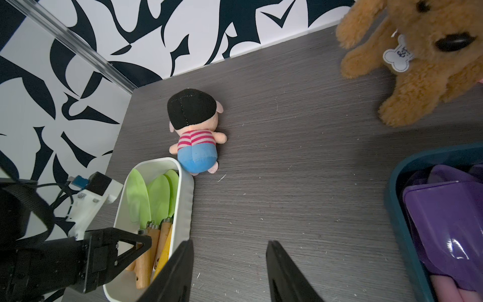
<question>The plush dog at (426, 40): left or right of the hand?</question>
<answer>Right.</answer>
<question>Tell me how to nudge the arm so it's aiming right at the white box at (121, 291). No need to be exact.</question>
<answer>Left: 21 cm / down: 26 cm.</answer>
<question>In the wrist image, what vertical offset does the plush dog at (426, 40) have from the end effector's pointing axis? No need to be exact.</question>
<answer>Up: 11 cm.</answer>
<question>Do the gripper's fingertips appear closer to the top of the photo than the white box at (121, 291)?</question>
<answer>Yes.</answer>
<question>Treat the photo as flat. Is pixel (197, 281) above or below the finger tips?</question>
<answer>Below.</answer>
